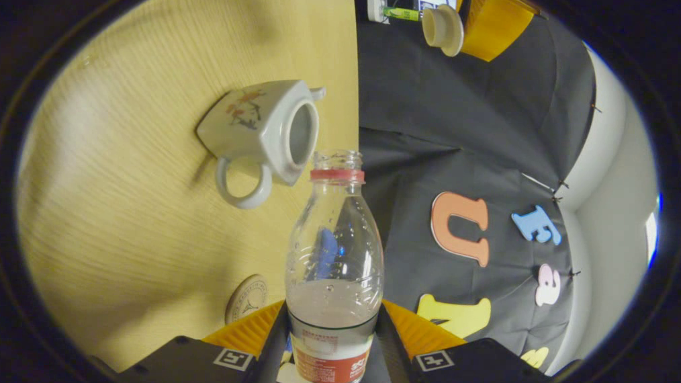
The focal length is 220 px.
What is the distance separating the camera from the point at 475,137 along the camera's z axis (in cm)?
82.8

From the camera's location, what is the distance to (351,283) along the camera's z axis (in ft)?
0.30

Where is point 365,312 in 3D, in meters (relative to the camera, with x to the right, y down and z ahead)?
(0.013, 0.066, 0.093)

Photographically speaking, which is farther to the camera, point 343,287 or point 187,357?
point 343,287

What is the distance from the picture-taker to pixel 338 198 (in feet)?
0.34

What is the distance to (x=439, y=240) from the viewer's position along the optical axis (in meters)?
0.69

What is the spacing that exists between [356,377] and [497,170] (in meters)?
1.03

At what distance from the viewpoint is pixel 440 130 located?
0.84 m

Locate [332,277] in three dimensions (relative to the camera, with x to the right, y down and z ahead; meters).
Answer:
(-0.003, 0.043, 0.092)

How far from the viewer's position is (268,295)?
301mm

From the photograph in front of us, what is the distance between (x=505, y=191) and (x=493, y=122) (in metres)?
0.35

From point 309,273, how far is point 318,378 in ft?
0.28

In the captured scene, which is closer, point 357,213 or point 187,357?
point 187,357

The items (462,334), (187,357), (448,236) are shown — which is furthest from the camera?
(448,236)

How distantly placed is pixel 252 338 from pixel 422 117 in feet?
3.12

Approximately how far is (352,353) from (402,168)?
2.505 feet

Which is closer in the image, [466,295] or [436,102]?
[466,295]

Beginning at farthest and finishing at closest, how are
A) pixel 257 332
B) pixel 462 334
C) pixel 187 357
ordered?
pixel 462 334 > pixel 257 332 > pixel 187 357

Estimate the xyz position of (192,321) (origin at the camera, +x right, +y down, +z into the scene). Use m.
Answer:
(-0.150, 0.141, 0.146)

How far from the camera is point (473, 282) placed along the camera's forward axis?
58.9 centimetres

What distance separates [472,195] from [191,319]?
3.169 feet

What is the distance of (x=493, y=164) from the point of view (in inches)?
32.27

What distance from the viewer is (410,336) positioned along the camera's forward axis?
76 mm
